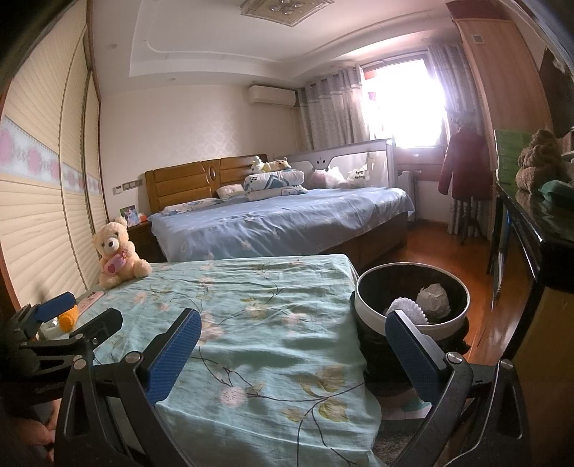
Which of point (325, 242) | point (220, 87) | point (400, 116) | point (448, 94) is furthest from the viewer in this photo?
point (220, 87)

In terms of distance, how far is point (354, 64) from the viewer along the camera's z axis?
7.285 ft

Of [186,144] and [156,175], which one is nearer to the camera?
[156,175]

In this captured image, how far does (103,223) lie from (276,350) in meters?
2.694

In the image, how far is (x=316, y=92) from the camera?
289.3 centimetres

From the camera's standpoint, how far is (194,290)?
48.6cm

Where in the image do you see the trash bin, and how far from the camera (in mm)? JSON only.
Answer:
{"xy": [370, 316], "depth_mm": 288}

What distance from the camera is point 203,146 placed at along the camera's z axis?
259.8 cm

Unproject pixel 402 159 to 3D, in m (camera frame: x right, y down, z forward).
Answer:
(1.379, -1.079, 2.347)

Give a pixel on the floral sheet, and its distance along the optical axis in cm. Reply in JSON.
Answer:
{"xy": [258, 323], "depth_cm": 34.9}

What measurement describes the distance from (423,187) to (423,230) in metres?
0.550

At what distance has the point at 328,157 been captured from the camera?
7.707 ft

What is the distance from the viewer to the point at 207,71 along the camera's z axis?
201.1 cm

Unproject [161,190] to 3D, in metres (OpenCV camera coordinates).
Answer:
(-1.574, -0.679, 2.283)

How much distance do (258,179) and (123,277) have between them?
1.645 meters

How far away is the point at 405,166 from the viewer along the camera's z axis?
2.349 m

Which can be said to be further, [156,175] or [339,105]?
[339,105]

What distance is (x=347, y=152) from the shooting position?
2.119 m

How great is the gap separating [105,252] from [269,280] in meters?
0.539
